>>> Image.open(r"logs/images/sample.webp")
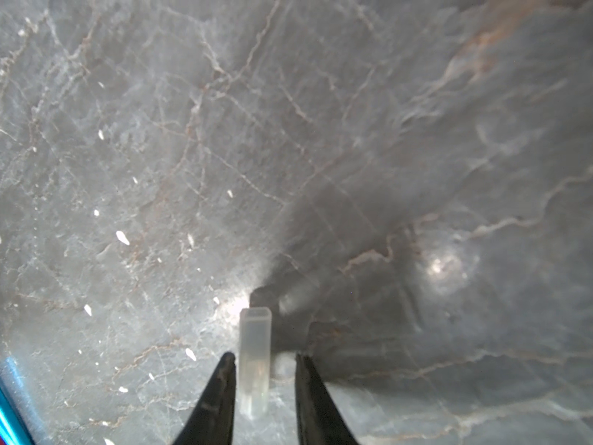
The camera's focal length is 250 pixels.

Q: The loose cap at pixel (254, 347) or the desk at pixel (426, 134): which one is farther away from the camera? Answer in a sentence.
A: Between the loose cap at pixel (254, 347) and the desk at pixel (426, 134), the object deeper in the scene is the loose cap.
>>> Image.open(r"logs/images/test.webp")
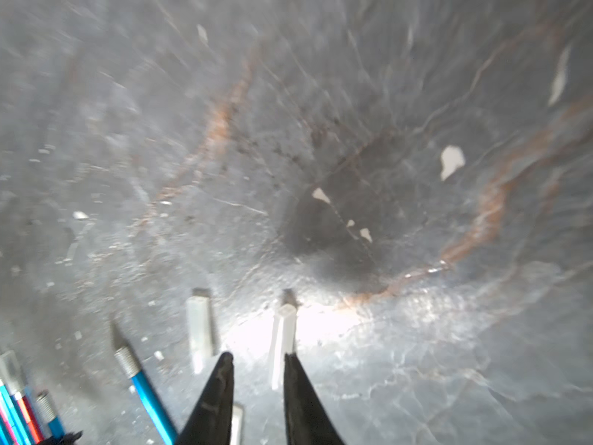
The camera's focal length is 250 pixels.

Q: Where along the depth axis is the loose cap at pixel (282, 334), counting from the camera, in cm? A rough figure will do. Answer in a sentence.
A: The depth at the loose cap at pixel (282, 334) is 13 cm.
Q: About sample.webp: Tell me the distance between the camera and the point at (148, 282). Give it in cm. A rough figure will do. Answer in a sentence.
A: The point at (148, 282) lies at roughly 10 cm from the camera.
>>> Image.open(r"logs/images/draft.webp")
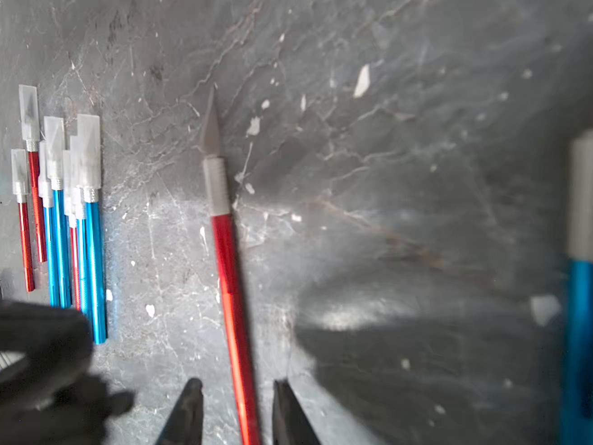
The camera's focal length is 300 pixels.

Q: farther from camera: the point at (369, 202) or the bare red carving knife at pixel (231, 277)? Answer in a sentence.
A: Looking at the point at (369, 202) and the bare red carving knife at pixel (231, 277), the one further back is the bare red carving knife at pixel (231, 277).
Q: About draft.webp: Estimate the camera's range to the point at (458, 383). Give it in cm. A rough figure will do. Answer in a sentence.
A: In camera coordinates, the point at (458, 383) has a depth of 8 cm.
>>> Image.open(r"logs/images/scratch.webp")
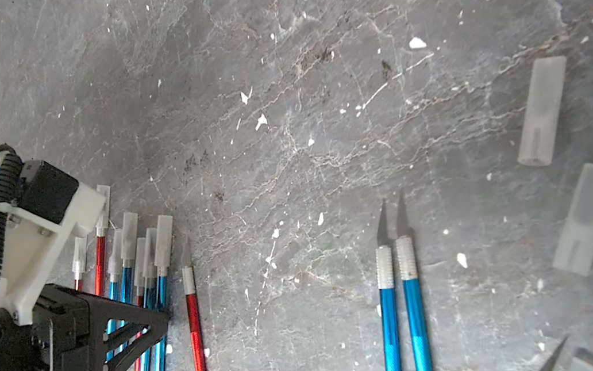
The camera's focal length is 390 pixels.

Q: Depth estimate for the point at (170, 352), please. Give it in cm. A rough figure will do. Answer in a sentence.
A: The camera is separated from the point at (170, 352) by 32 cm.
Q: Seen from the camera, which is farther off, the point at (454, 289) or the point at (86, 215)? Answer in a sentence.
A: For the point at (454, 289) versus the point at (86, 215), the deeper object is the point at (86, 215).
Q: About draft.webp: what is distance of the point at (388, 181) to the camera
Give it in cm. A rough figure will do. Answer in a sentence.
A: Measured from the camera, the point at (388, 181) is 9 cm away.
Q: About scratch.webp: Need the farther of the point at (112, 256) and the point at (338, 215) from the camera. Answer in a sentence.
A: For the point at (112, 256) versus the point at (338, 215), the deeper object is the point at (112, 256).
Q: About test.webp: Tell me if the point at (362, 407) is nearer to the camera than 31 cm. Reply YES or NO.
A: YES
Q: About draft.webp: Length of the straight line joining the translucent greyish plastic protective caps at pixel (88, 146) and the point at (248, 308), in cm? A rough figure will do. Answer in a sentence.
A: The estimated distance from the point at (248, 308) to the translucent greyish plastic protective caps at pixel (88, 146) is 13 cm.
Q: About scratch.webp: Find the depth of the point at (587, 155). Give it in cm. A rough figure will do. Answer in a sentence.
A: The estimated depth of the point at (587, 155) from the camera is 16 cm.
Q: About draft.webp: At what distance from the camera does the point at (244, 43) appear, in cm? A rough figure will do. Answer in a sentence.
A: The camera sees the point at (244, 43) at a depth of 10 cm.
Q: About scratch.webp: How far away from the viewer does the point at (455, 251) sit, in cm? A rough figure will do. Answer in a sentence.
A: The camera sees the point at (455, 251) at a depth of 18 cm.
